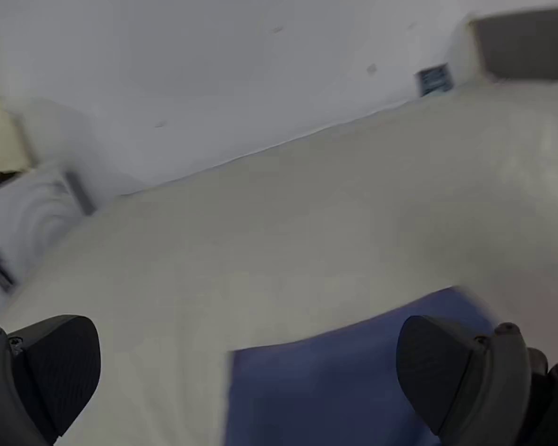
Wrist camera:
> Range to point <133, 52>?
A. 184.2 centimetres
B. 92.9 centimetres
B.
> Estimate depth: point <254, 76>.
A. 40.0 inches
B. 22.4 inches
A.
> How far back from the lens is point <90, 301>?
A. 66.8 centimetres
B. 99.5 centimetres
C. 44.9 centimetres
C.
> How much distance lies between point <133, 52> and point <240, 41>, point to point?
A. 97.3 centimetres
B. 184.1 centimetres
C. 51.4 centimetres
C.
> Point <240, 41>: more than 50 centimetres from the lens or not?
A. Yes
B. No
A.
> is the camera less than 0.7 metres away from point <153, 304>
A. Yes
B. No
A.
